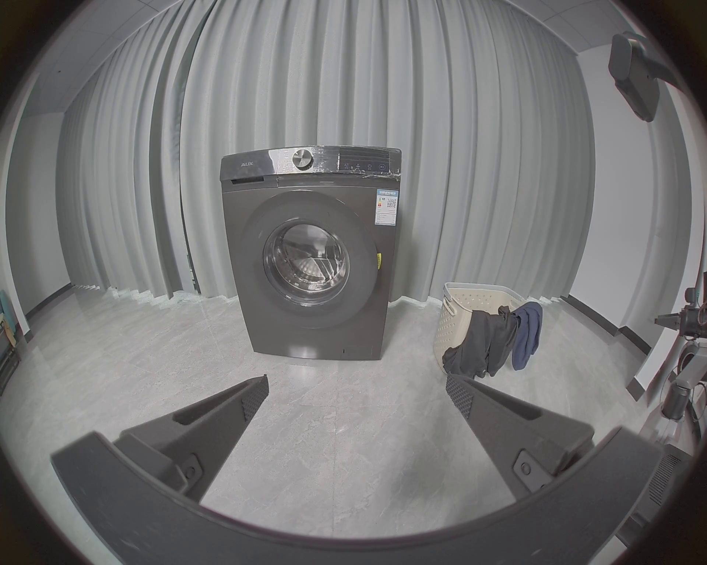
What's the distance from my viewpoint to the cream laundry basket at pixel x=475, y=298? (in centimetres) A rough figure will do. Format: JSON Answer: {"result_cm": 84}
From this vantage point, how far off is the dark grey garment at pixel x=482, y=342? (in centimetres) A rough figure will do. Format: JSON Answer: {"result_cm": 58}
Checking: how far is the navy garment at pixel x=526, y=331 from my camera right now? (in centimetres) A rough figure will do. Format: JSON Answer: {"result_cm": 58}
